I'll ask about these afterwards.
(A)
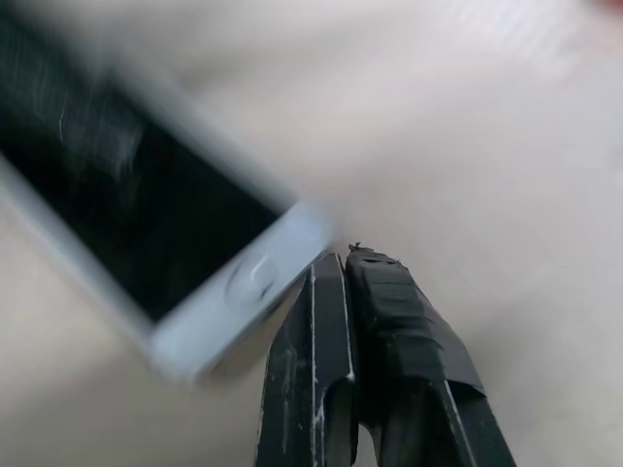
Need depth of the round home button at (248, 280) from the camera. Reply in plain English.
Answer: From the viewpoint of this photo, the round home button at (248, 280) is 4.1 in away.
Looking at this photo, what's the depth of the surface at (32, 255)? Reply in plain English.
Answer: From the lens, the surface at (32, 255) is about 4.1 in away.
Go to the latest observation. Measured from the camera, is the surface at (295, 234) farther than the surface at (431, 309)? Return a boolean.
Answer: True
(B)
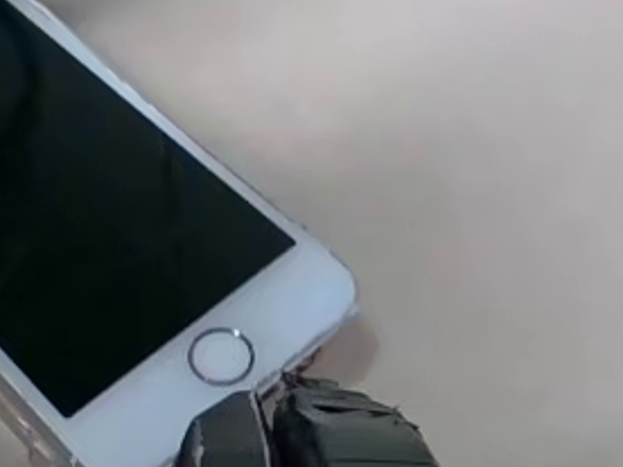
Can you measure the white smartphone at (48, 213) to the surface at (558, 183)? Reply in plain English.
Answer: The Euclidean distance from the white smartphone at (48, 213) to the surface at (558, 183) measures 3.9 in.
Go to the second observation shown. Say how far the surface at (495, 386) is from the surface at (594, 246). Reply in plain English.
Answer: A string stretched from the surface at (495, 386) to the surface at (594, 246) would measure 1.5 in.
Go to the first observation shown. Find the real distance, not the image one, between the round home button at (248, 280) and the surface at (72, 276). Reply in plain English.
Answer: Straight-line distance, the round home button at (248, 280) to the surface at (72, 276): 1.9 in.
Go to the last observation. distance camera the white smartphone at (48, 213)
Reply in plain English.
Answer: The white smartphone at (48, 213) is at a depth of 5.9 in.
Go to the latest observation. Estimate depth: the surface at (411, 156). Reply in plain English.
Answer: The distance from the camera to the surface at (411, 156) comes out to 7.1 in.
